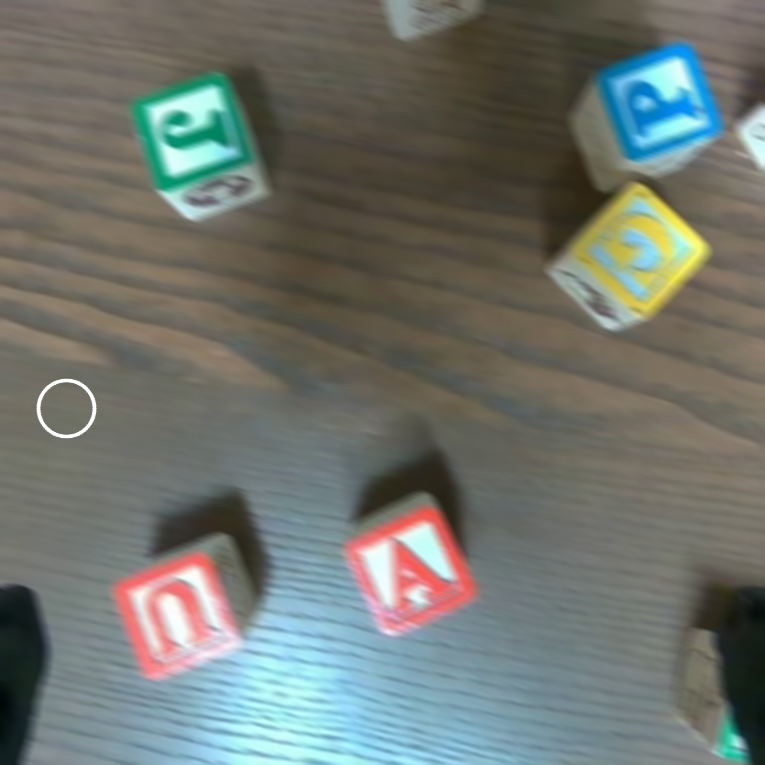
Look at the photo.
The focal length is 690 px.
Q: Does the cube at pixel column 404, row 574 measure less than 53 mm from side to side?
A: yes
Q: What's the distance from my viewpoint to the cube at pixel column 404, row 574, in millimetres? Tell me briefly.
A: Depth: 198 mm.
